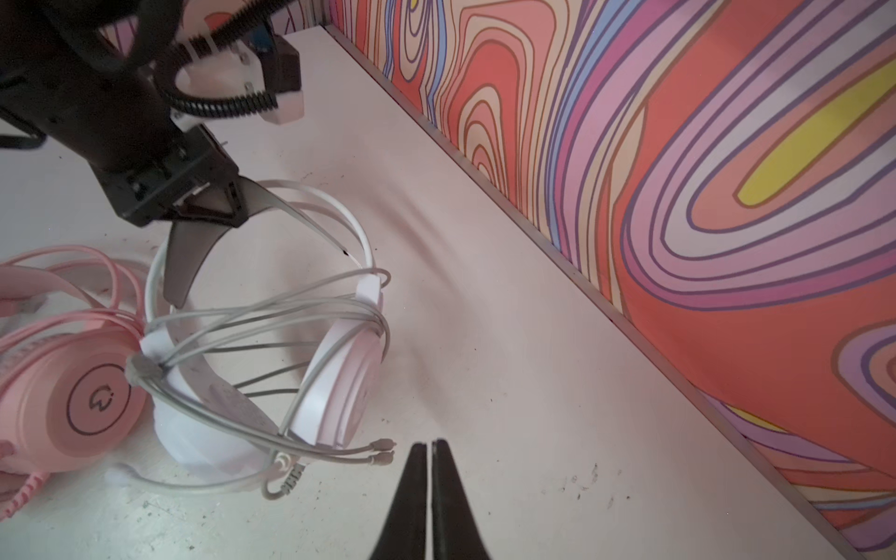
Question: Suppose a bug flipped the camera feed horizontally. Would the earcups at (329, 385) then show up to the right or left of the pink headphones at (73, 402)?
Answer: Left

Question: Suppose the pink headphones at (73, 402) gets carried past the earcups at (329, 385) to its far side. Would it go right or left across the image?
Answer: Right

